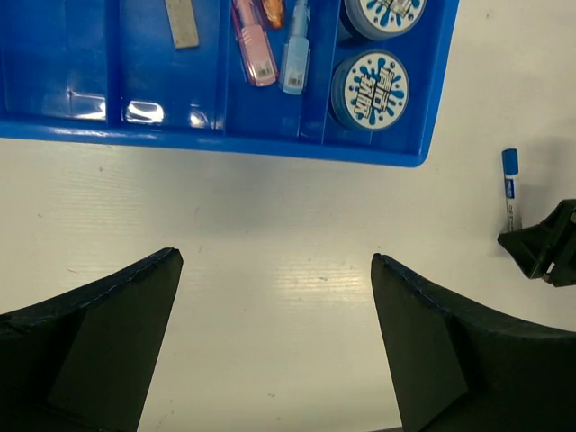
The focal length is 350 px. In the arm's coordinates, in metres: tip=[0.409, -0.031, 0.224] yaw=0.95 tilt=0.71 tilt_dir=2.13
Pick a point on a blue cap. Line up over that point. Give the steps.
Blue cap: at (508, 155)
Spot straight below the gripper: (214, 188)
Gap right in the image ≈ 0.356 m
Gap up in the image ≈ 0.030 m
Image right, in the arm's axes = (cos(yaw), sin(yaw)) = (cos(0.95), sin(0.95)) = (0.582, 0.813)
Image up, in the arm's axes = (-sin(yaw), cos(yaw)) = (-0.813, 0.582)
Move = gap right × image right + gap up × image up = 0.356 × (0.582, 0.813) + 0.030 × (-0.813, 0.582) = (0.183, 0.307) m
Target = tip + move = (0.409, -0.031) + (0.183, 0.307) = (0.592, 0.276) m
Distance to move = √(0.183² + 0.307²) = 0.357 m
Lined up already (within 0.02 m)? 0.357 ≥ 0.02, so no
